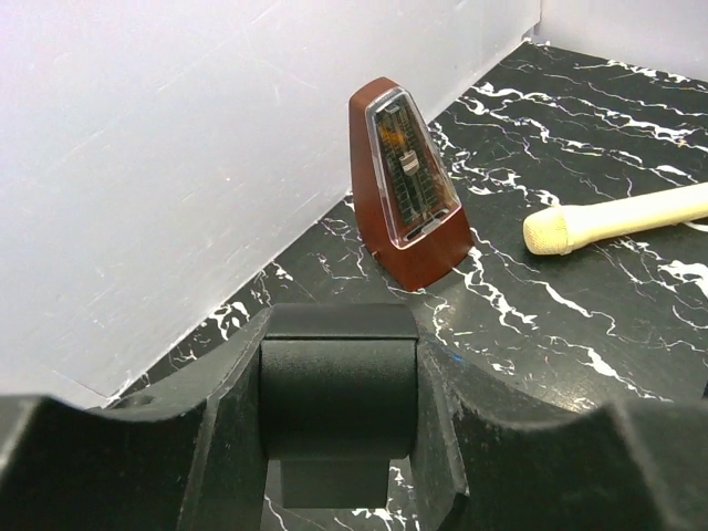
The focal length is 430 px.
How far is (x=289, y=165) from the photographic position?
491 mm

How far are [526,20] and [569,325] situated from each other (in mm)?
497

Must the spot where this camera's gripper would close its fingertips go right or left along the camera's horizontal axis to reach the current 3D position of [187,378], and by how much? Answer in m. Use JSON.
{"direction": "left", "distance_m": 0.030}

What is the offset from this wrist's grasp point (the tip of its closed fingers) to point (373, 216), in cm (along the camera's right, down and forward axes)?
(2.9, -7.0, 28.0)

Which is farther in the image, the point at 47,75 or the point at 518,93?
the point at 518,93

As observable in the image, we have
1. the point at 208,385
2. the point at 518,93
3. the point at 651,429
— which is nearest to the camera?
the point at 651,429

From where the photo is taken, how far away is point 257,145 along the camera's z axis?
17.85 inches

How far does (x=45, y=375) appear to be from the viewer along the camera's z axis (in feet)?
1.399

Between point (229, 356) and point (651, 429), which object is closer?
point (651, 429)

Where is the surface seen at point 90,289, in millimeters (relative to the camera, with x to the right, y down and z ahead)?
(-245, 19, 412)

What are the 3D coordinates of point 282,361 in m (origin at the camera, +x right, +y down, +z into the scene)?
(-0.016, 0.023, 0.110)

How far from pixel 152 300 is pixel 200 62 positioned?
0.245 m

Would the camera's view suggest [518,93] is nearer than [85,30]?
No

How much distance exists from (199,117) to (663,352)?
0.456 meters

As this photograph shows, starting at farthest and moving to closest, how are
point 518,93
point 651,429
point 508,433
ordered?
point 518,93
point 508,433
point 651,429

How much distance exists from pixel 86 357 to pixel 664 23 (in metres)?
0.780

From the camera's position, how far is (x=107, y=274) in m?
0.417

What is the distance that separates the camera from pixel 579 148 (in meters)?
0.506

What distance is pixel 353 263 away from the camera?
1.653ft

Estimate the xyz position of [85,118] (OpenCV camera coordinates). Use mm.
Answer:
(-207, -119, 341)

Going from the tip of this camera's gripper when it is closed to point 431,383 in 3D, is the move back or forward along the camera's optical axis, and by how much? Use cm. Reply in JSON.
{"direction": "back", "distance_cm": 5.4}

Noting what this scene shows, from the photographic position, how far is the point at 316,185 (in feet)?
1.744

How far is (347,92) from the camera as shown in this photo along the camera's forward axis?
49.5 cm

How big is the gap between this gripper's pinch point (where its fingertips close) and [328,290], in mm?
343

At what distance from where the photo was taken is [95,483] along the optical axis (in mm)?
50

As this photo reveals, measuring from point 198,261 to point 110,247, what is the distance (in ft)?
0.309
